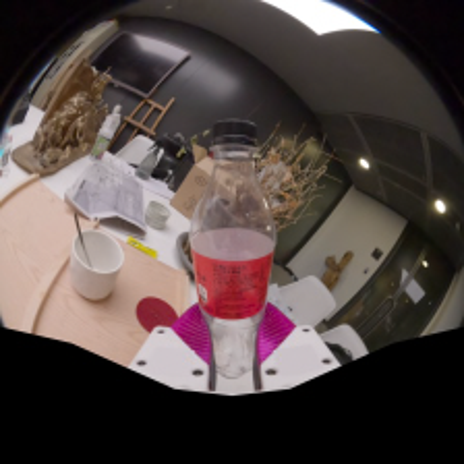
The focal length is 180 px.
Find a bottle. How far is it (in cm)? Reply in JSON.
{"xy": [233, 228], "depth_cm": 8.4}
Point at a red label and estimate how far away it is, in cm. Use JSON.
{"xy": [224, 288], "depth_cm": 9.3}
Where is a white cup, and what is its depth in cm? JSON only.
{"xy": [104, 255], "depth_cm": 25.1}
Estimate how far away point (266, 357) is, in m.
0.073
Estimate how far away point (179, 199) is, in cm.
76.0
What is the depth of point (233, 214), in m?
0.084
